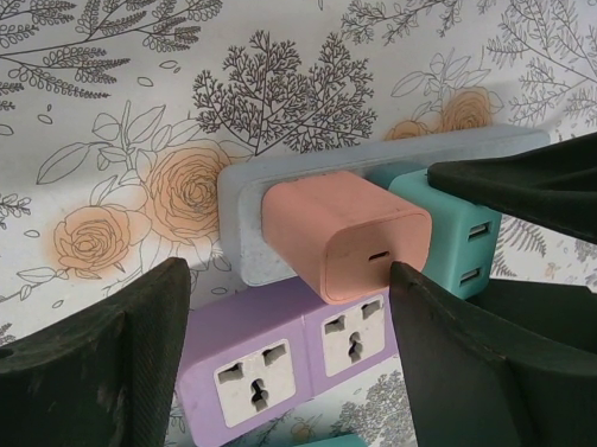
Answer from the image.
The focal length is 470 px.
Scanning the photo from left to right, which object comes up first: the teal plug @ (448, 240) or the salmon plug @ (345, 236)?
A. the salmon plug
B. the teal plug
A.
If the image were rotated 180 degrees, which side of the salmon plug @ (345, 236) would the teal plug @ (448, 240) be on, right or left?
A. right
B. left
B.
